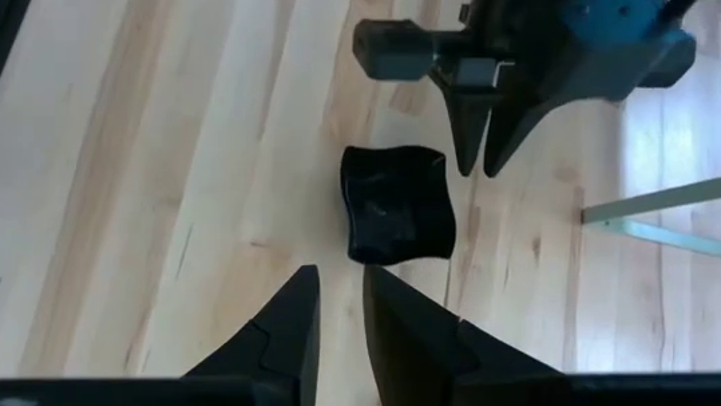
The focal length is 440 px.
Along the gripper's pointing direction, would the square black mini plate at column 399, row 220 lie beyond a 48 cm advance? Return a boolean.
false
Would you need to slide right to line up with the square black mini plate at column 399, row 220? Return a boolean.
true
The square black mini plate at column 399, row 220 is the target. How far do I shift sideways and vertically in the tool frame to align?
6.0 cm to the right and 6.9 cm down
